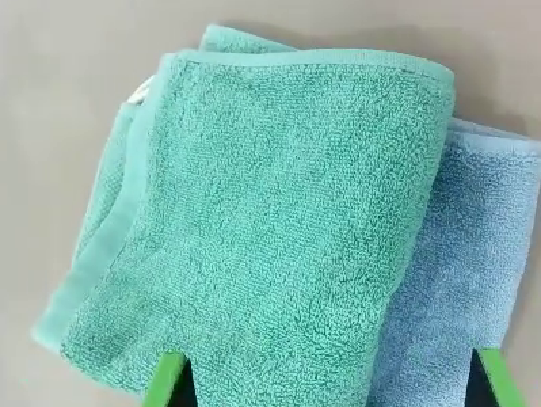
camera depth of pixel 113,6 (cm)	31
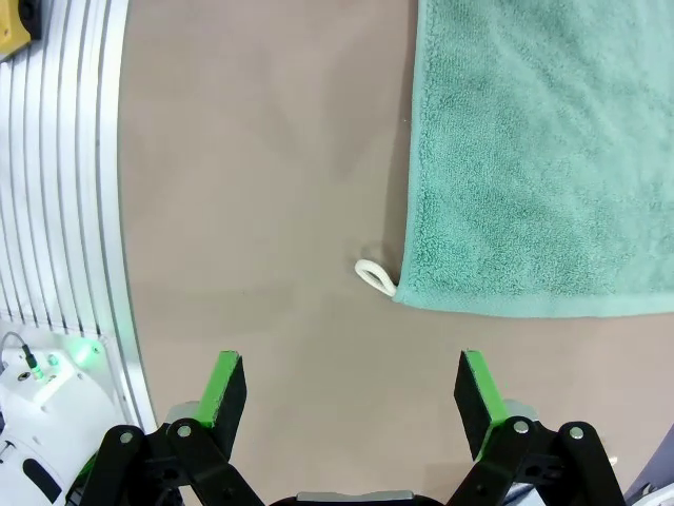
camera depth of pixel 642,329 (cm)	26
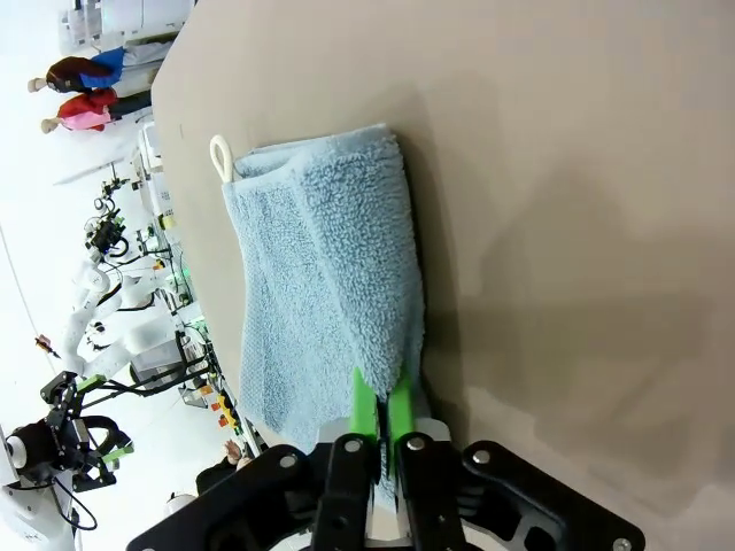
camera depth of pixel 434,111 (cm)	12
